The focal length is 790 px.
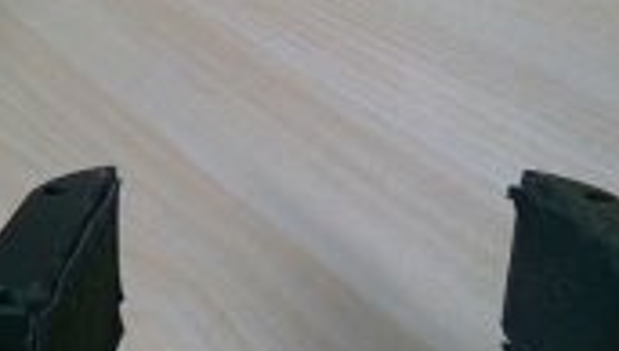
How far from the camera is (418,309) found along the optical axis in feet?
0.477

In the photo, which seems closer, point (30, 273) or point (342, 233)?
point (30, 273)

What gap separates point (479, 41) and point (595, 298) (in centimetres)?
9.8

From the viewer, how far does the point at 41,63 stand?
22.5 cm

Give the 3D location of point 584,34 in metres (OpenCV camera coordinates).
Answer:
(0.055, -0.029, 0.164)

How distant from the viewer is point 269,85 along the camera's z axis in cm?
18.7

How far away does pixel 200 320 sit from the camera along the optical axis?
16.0 cm

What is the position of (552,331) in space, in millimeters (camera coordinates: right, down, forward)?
(27, 18, 93)

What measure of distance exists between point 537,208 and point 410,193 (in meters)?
0.063

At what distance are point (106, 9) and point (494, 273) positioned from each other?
0.140 meters

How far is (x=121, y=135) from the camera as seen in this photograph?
7.73 inches

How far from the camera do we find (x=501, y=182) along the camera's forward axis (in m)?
0.153

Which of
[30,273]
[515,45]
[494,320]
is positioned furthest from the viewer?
[515,45]

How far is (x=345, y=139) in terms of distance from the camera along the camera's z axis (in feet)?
0.561

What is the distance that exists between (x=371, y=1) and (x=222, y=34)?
40mm

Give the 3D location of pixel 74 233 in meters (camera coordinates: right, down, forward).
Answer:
(-0.025, 0.006, 0.082)

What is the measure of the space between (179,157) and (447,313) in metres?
0.076

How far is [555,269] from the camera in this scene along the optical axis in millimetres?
91

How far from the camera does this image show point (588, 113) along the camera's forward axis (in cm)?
15.4

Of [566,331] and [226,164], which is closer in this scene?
[566,331]

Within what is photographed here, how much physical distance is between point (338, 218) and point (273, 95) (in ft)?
0.129

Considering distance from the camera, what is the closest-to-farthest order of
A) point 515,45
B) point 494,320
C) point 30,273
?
point 30,273, point 494,320, point 515,45

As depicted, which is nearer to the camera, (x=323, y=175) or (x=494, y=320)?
(x=494, y=320)
